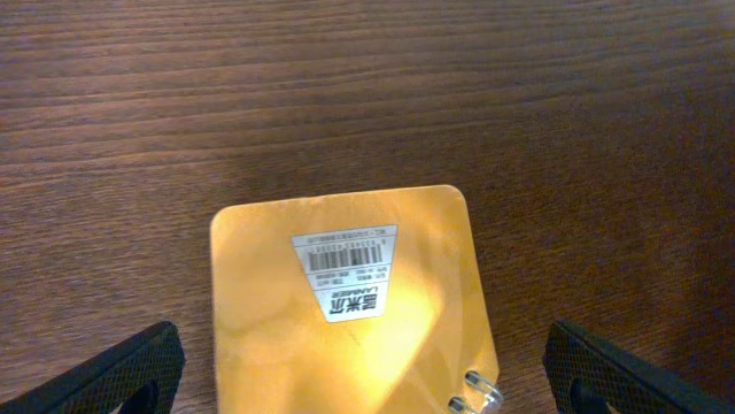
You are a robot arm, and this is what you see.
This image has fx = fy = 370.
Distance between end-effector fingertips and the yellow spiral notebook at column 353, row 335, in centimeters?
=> Approx. 1.1 cm.
